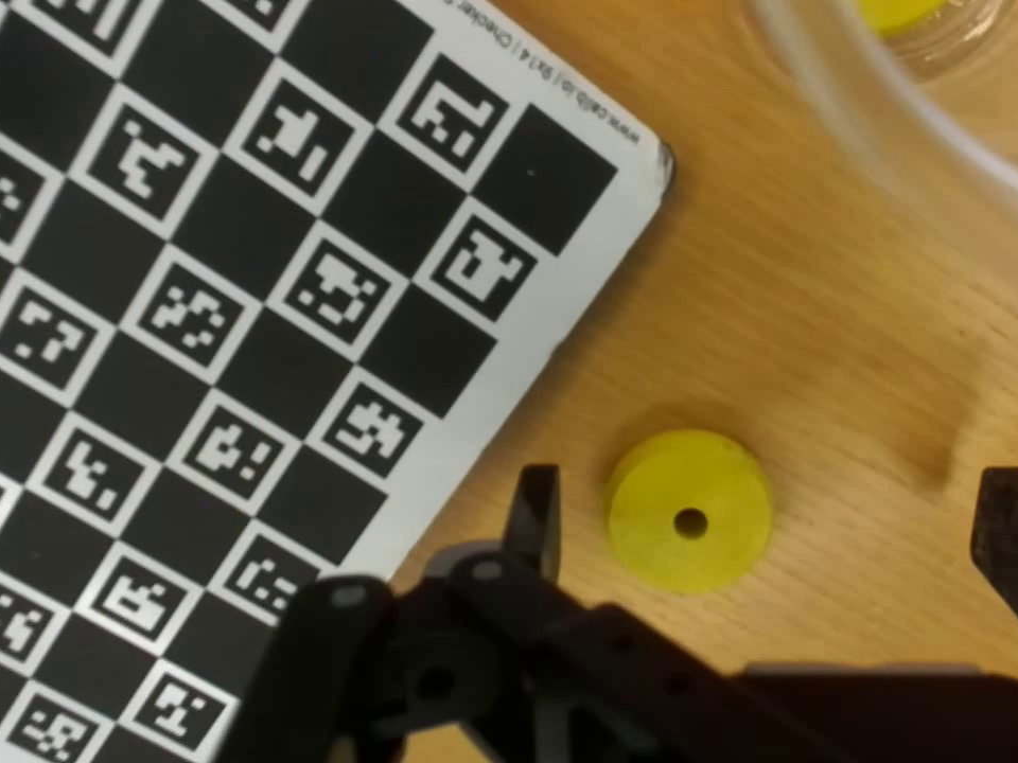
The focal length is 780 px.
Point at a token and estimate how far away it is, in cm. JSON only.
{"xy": [689, 510], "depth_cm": 17.0}
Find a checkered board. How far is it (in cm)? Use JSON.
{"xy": [206, 359], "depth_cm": 15.1}
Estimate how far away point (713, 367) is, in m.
0.165
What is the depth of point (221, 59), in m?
0.137
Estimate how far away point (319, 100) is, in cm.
13.9
